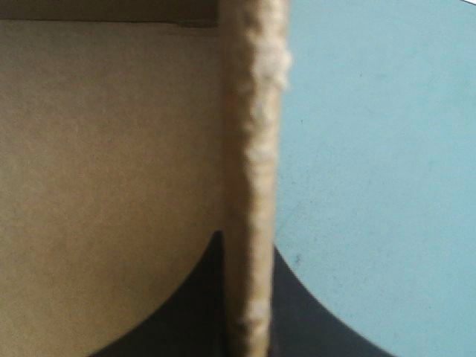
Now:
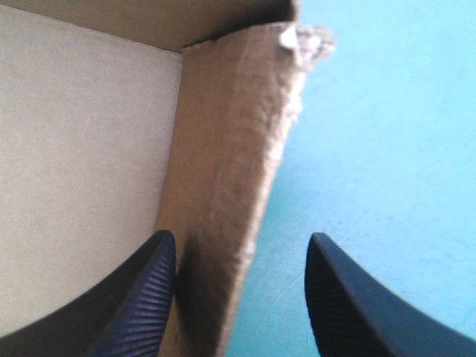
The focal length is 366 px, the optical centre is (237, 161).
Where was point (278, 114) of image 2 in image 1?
moved
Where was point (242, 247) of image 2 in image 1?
moved
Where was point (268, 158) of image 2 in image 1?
moved
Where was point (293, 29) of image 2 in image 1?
moved
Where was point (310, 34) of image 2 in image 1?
moved
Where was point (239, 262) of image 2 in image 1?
moved
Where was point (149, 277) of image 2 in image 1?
on the gripper
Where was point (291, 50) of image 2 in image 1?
moved
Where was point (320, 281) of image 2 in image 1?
on the gripper
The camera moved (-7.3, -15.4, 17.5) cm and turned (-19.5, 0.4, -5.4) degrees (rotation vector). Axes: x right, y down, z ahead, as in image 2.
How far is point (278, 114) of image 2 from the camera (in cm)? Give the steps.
Match in image 1: it moved, so can't triangulate
Estimated depth ~ 8.1 cm
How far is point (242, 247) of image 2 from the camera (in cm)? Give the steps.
Match in image 1: it moved, so can't triangulate
Estimated depth ~ 8.8 cm
